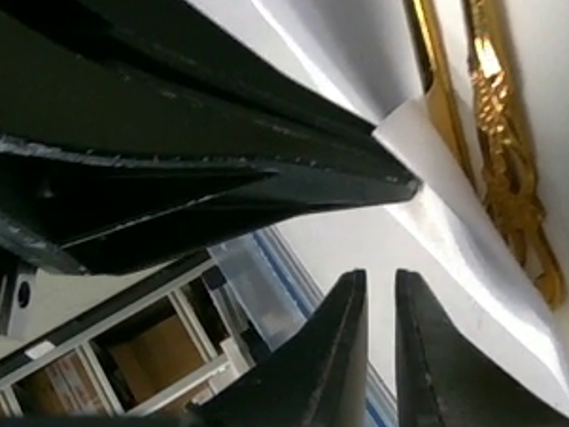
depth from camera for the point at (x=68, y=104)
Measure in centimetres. 12.3 cm
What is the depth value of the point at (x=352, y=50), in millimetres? 180 mm
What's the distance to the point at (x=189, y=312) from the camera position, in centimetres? 298.9 cm
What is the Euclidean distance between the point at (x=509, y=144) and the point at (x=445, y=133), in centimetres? 2.1 cm
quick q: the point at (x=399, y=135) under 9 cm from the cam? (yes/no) no
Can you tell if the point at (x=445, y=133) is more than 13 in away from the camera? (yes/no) no
